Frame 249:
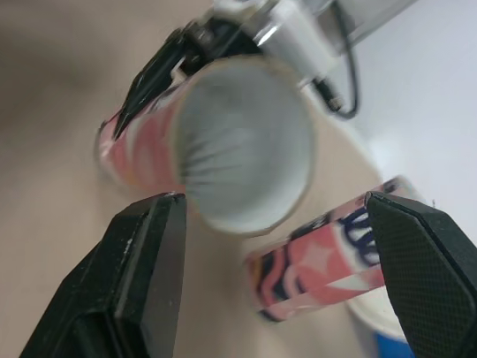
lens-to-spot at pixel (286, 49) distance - 17.6 centimeters
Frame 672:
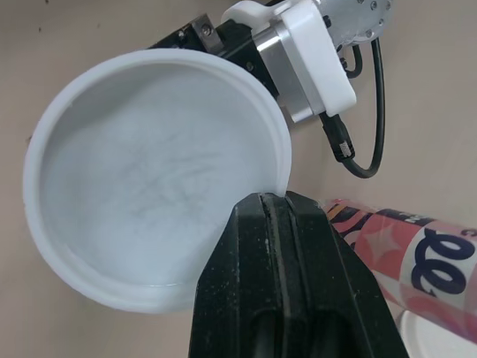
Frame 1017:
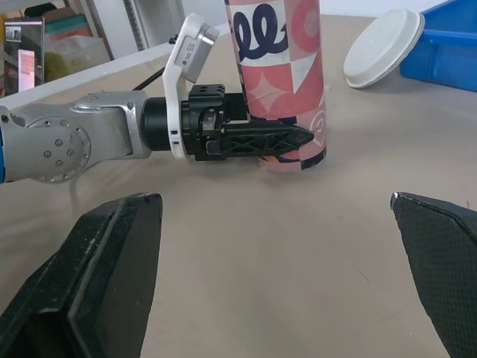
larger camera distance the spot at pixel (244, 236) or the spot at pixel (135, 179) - The spot at pixel (135, 179)
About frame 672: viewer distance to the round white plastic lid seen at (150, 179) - 10.4 centimeters
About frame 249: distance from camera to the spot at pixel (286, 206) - 16.1 centimeters
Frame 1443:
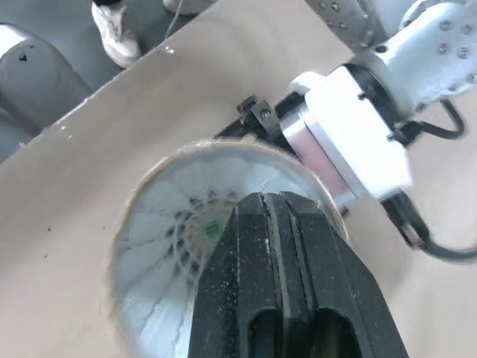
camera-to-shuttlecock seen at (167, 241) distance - 13.3 centimeters
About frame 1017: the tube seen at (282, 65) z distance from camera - 24.9 centimeters
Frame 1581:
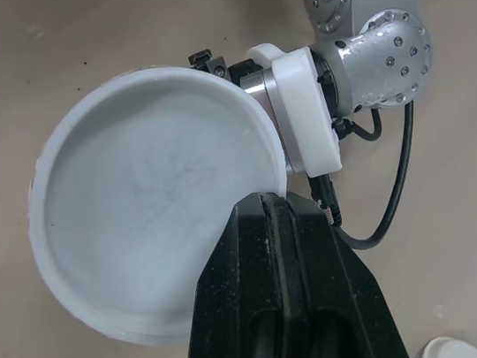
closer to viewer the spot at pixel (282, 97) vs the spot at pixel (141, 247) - The spot at pixel (141, 247)
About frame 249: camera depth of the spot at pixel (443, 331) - 6.5 centimeters
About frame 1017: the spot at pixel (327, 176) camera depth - 28.6 centimeters
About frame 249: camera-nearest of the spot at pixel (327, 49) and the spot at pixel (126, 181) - The spot at pixel (327, 49)
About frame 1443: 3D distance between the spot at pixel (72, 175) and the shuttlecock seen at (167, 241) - 12.9 centimeters
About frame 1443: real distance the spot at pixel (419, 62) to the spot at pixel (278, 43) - 17.5 centimeters
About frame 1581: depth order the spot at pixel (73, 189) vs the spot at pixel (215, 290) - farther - The spot at pixel (73, 189)
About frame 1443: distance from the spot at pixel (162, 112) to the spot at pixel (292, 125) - 14.0 centimeters
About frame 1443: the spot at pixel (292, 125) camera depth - 15.2 centimeters
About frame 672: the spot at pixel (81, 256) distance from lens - 9.4 centimeters
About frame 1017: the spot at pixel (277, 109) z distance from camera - 27.0 centimeters
